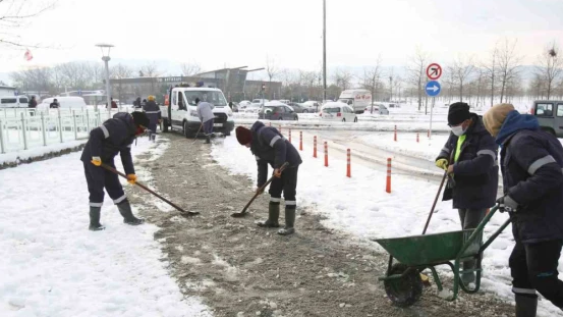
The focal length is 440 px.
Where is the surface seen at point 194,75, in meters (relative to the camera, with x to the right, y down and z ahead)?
(-12.23, -11.69, 64.53)

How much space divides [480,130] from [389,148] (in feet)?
41.3

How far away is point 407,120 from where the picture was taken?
34.5m

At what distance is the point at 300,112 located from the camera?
44.7m

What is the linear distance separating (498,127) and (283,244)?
333 cm

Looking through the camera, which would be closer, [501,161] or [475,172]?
[501,161]

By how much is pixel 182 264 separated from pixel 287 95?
65.1 metres

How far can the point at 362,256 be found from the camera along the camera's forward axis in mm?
5399

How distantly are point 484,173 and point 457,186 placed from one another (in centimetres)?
29

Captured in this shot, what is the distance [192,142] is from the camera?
18.0 meters

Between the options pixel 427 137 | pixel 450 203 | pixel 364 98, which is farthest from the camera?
pixel 364 98

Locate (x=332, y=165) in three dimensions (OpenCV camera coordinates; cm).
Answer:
(143, 20, 1239)

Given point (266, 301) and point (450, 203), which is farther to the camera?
point (450, 203)

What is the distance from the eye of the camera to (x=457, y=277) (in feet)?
11.7

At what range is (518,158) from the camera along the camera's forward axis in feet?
10.0

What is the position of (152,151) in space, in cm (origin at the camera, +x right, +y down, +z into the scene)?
(-447, -24, 1573)

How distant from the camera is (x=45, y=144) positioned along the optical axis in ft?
47.3

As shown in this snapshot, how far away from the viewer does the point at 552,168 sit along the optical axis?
2.91 metres

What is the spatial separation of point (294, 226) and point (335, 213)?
3.35 ft

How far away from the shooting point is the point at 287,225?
6.30 meters

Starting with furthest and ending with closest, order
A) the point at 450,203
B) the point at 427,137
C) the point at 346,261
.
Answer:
the point at 427,137 > the point at 450,203 > the point at 346,261

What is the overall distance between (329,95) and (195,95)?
47156mm
